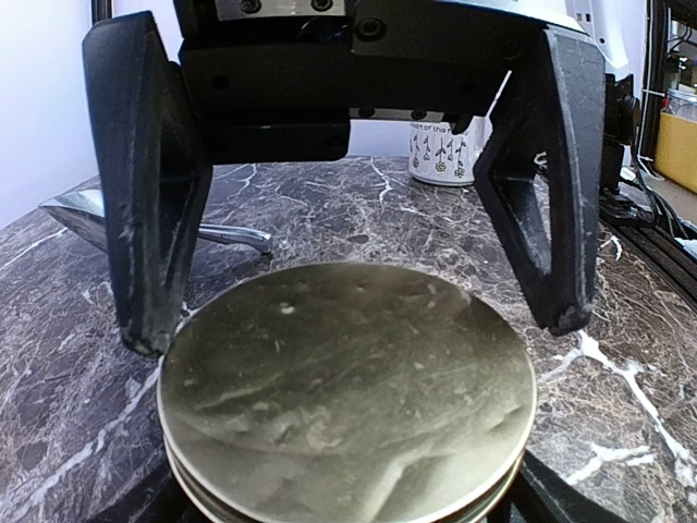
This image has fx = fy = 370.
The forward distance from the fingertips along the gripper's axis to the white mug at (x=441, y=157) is 329 millimeters.
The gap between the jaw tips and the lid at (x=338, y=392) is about 39 millimeters.
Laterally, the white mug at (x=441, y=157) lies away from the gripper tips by 105 millimeters to the right.
